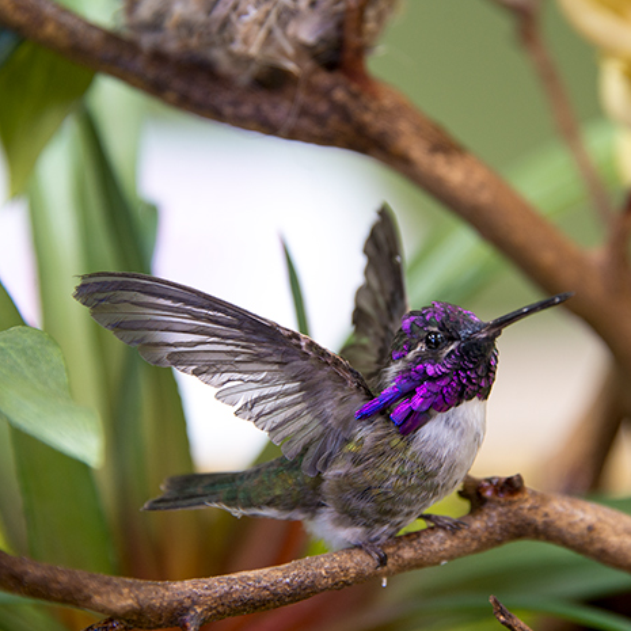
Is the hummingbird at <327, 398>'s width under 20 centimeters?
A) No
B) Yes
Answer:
B)
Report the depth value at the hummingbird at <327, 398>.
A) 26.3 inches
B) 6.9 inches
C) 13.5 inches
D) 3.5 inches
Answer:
B)
